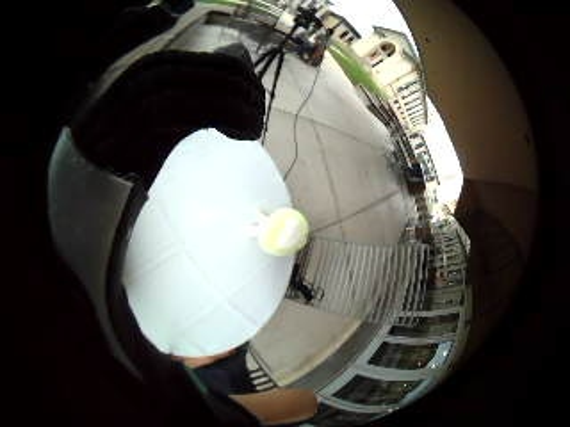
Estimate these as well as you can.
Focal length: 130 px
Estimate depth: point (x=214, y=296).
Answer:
26.7 cm
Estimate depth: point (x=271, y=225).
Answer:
32.3 cm
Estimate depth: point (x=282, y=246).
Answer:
32.4 cm
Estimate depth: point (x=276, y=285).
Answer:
36.4 cm
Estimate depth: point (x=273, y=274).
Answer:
36.4 cm
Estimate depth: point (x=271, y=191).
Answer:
40.1 cm
